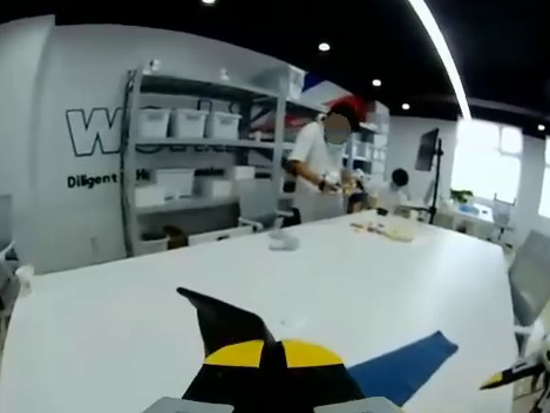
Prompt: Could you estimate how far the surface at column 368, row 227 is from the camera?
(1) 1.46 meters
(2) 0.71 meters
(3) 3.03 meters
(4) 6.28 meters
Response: 1

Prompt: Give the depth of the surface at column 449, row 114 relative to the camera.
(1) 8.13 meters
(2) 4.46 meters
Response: 2

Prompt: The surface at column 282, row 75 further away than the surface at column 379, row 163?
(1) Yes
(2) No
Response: 2

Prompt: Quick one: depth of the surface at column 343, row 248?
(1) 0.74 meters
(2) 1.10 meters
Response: 2

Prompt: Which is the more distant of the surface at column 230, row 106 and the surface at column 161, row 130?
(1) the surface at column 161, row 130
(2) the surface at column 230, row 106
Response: 2

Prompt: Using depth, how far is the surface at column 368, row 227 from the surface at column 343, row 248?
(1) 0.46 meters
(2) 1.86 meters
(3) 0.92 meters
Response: 1

